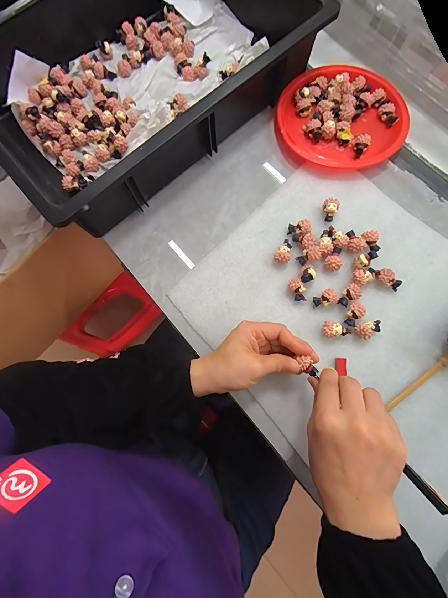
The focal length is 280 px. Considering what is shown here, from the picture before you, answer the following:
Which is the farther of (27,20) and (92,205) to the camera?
(27,20)

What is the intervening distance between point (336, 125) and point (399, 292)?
255 mm

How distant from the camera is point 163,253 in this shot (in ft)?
1.255

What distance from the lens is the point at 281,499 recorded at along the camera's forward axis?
48.3cm

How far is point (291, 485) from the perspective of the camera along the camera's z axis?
0.495 meters

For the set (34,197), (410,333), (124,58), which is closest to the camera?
(34,197)

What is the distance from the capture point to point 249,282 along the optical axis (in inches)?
14.25

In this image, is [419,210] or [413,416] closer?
[413,416]

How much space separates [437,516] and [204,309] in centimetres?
33.1

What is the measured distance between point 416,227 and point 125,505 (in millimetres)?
455

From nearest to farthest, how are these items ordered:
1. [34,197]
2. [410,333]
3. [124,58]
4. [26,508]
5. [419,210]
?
1. [26,508]
2. [34,197]
3. [410,333]
4. [419,210]
5. [124,58]

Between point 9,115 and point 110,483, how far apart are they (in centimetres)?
54.7

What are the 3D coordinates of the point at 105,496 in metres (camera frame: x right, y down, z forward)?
(-0.090, 0.150, 0.213)

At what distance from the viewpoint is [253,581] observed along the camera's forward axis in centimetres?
43.5

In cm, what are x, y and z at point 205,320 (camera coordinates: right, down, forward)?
(-2.3, 2.7, 35.1)

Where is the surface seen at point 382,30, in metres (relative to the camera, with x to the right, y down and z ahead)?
(0.237, -0.401, 0.418)

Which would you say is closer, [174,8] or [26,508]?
[26,508]

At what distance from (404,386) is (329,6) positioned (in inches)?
19.11

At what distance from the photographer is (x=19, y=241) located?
595 mm

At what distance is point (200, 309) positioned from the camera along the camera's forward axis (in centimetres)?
35.6

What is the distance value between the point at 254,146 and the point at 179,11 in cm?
28.3

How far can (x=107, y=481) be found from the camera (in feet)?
0.737

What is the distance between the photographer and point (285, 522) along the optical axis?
18.38 inches
